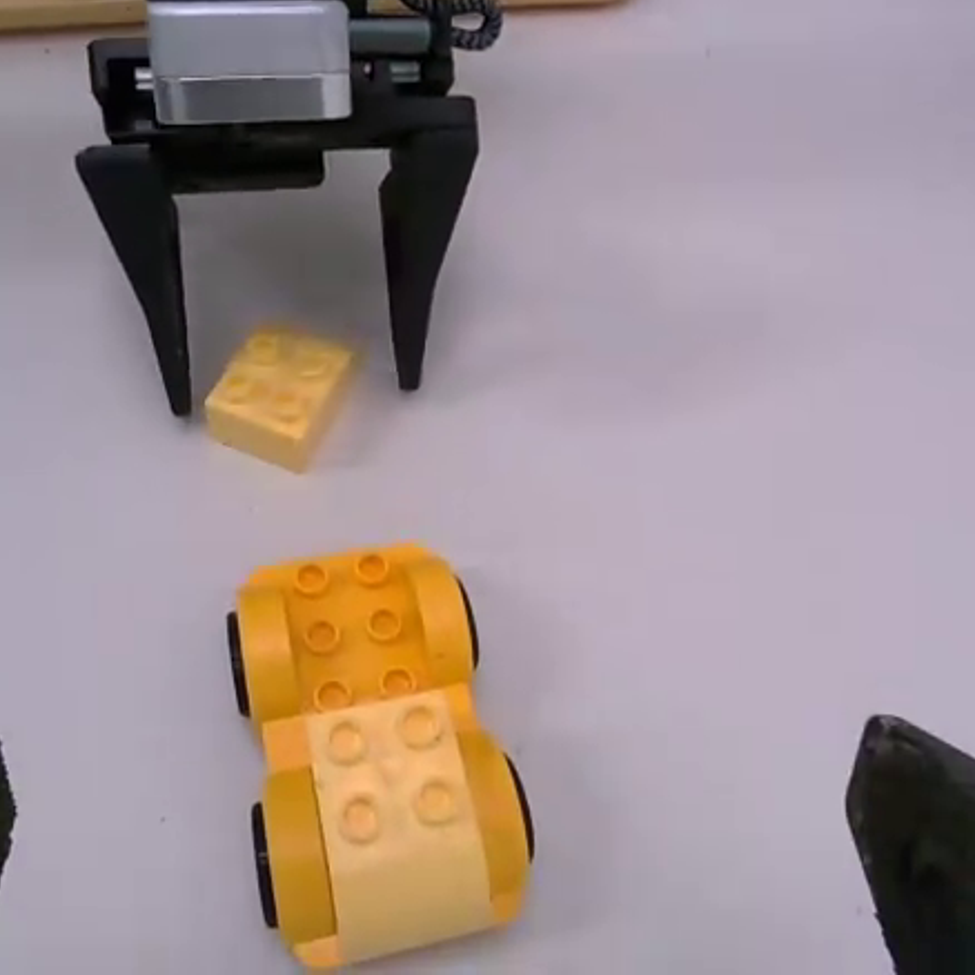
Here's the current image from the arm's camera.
finger-to-orange-yellow car @ <359, 633> gap: 5.0 inches.
the paler four-stud block @ <399, 875> offset from fingertips along pointing direction: 2.0 inches.
Hand cam up/down from the gripper's centerline for the paler four-stud block @ <399, 875>: Down.
sideways alignment to the paler four-stud block @ <399, 875>: 0.2 inches to the left.
